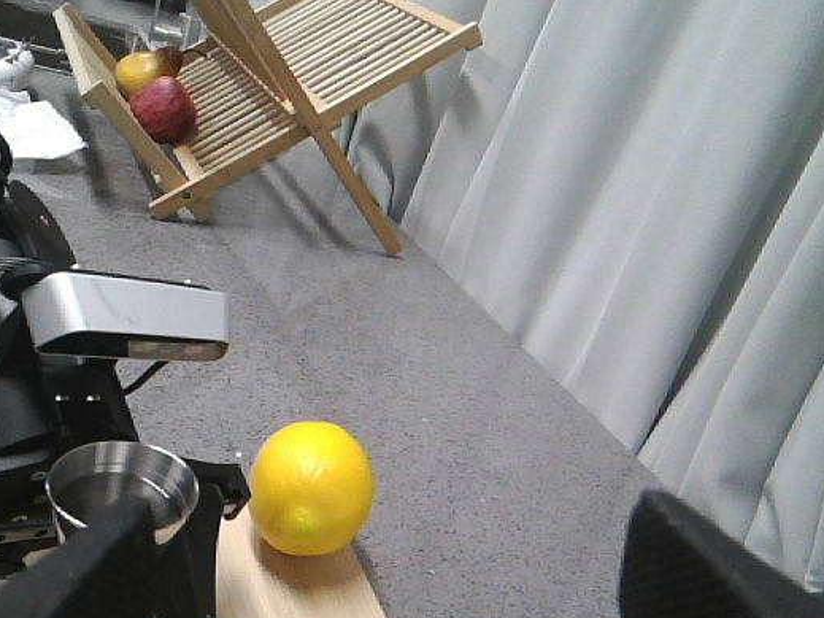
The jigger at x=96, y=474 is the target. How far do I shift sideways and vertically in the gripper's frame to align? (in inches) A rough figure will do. 4 inches to the left and 3 inches down
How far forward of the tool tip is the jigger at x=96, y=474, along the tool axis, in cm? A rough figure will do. roughly 15 centimetres
